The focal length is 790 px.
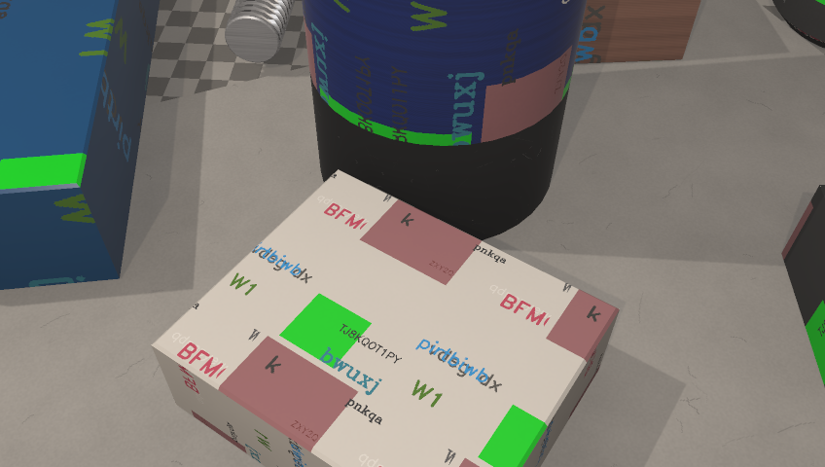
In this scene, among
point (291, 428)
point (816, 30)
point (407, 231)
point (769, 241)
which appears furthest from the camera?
point (816, 30)

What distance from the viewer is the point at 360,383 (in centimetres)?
17.2

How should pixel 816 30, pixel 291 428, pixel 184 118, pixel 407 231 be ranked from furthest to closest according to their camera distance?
pixel 816 30, pixel 184 118, pixel 407 231, pixel 291 428

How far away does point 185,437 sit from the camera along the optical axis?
0.194 meters

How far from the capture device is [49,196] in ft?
0.651

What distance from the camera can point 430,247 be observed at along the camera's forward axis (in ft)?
0.648

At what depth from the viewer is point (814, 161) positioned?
26.1 cm

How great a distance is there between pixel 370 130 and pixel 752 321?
0.384 ft

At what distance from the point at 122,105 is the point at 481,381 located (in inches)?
5.76

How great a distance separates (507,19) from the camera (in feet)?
0.589

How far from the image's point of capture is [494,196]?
22.4cm

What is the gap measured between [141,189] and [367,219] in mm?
88

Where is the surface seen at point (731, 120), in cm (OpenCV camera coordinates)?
(11.0, -3.9, 27.5)

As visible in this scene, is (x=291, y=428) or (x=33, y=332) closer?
(x=291, y=428)

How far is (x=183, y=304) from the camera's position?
22.0 cm

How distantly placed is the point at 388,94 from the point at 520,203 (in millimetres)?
59

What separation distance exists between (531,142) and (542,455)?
0.083 metres

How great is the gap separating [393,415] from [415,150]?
73 mm

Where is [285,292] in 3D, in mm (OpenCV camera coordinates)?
(-30, 14, 188)

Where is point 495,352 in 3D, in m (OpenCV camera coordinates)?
(0.019, 0.027, 0.177)

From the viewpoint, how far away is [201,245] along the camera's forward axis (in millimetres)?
235

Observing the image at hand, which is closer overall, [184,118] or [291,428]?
[291,428]

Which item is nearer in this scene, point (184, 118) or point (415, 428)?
point (415, 428)
